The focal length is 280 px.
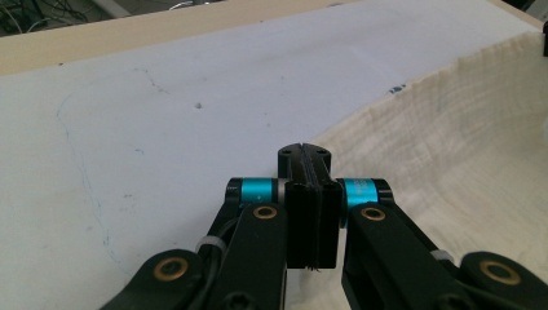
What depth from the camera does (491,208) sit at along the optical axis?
21.0cm

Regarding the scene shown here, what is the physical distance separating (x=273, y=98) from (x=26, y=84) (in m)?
0.193

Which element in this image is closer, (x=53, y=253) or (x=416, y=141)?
(x=53, y=253)

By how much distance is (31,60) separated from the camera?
23.1 cm

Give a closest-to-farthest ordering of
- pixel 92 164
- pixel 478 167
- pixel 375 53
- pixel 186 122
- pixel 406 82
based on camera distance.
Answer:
pixel 92 164
pixel 186 122
pixel 478 167
pixel 406 82
pixel 375 53

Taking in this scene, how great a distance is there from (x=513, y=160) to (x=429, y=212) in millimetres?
117

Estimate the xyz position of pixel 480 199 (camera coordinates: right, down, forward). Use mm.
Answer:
(159, 35, 213)

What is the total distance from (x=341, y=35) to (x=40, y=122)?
0.996 feet

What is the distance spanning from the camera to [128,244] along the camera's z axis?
15.4 centimetres

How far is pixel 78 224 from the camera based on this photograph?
157 mm

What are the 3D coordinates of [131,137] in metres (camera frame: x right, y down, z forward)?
(-0.100, -0.012, 0.198)

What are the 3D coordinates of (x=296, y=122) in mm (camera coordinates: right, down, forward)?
(20, -26, 231)

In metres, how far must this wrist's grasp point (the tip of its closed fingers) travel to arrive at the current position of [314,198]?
0.034

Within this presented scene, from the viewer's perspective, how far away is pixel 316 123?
0.233 m

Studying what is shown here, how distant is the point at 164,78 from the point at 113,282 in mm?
163

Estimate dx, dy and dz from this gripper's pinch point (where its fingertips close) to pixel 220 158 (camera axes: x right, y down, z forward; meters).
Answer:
(-0.048, -0.004, 0.086)

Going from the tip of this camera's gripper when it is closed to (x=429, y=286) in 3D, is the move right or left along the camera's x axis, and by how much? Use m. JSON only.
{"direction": "right", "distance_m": 0.017}

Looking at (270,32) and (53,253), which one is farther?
(270,32)

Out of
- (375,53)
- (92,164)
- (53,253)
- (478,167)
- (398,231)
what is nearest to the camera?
(398,231)

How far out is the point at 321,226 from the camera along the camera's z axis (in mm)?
80

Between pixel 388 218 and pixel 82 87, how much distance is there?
24.4 centimetres

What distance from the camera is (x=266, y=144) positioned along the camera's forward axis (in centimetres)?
21.2

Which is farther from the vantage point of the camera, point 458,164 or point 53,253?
point 458,164

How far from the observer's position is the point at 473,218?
20.1 centimetres

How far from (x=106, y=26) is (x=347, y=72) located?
0.248 m

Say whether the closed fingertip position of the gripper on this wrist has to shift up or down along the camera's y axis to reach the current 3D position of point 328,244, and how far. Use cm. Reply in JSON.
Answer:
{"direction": "down", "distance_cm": 2.0}

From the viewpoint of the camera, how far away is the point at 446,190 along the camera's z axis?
21.3 centimetres
